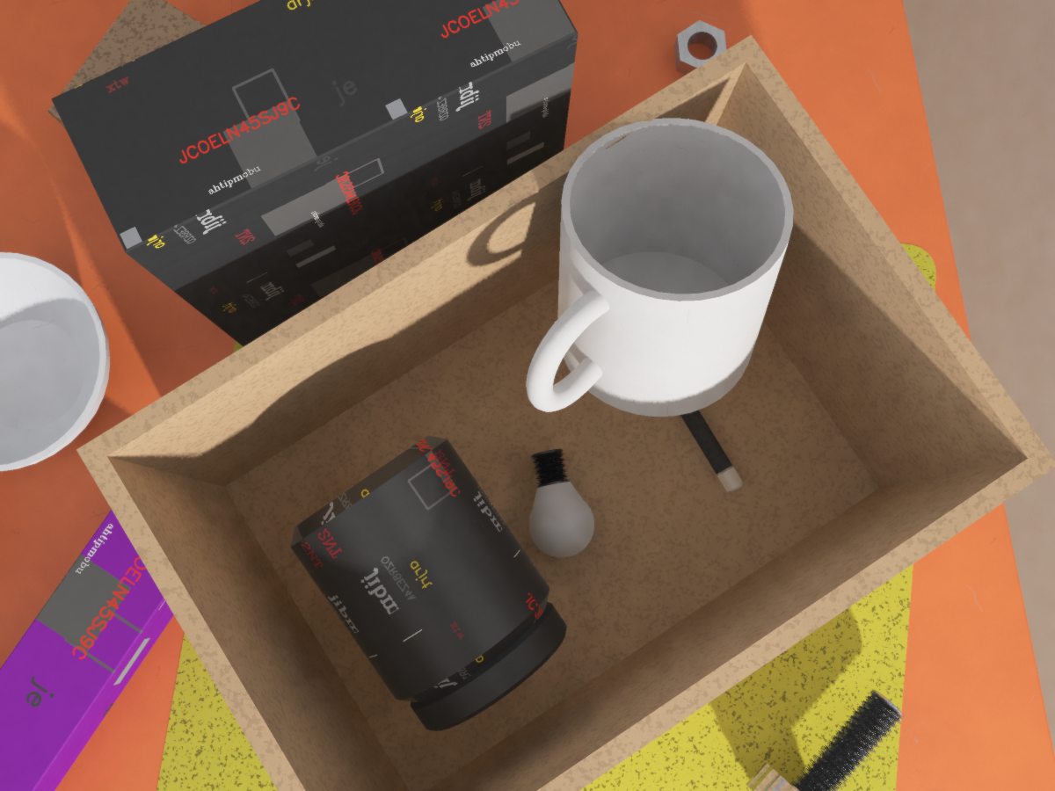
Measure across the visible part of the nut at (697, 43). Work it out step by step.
Real size ≈ 3.0 cm
Opposite edges: (675, 58), (721, 29)
Size in pixels = √((721 - 675)² + (58 - 29)²) = 54 px
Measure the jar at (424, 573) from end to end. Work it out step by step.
Real size ≈ 10.4 cm
Opposite edges: (360, 481), (507, 693)
Size in pixels = √((507 - 360)² + (693 - 481)²) = 258 px
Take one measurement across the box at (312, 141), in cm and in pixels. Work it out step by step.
Real size ≈ 17.3 cm
Opposite edges: (117, 236), (569, 18)
Size in pixels = √((569 - 117)² + (236 - 18)²) = 502 px
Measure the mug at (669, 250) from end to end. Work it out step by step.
Real size ≈ 11.9 cm
Opposite edges: (638, 414), (694, 119)
Size in pixels = √((694 - 638)² + (414 - 119)²) = 300 px
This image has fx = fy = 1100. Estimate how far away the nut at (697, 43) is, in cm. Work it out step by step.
Depth = focal length · real size / size in pixels = 1100 · 3.0 / 54 = 61.1 cm
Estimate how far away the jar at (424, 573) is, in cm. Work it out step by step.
Depth = focal length · real size / size in pixels = 1100 · 10.4 / 258 = 44.3 cm
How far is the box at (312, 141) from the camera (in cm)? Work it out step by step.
Depth = focal length · real size / size in pixels = 1100 · 17.3 / 502 = 37.9 cm
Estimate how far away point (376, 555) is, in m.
0.438
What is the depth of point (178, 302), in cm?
58.5
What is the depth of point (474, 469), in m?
0.571
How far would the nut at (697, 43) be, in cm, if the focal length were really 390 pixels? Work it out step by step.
Depth = focal length · real size / size in pixels = 390 · 3.0 / 54 = 21.7 cm
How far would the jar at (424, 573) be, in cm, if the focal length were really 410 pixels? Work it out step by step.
Depth = focal length · real size / size in pixels = 410 · 10.4 / 258 = 16.5 cm
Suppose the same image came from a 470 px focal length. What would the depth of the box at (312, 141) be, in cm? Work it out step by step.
Depth = focal length · real size / size in pixels = 470 · 17.3 / 502 = 16.2 cm
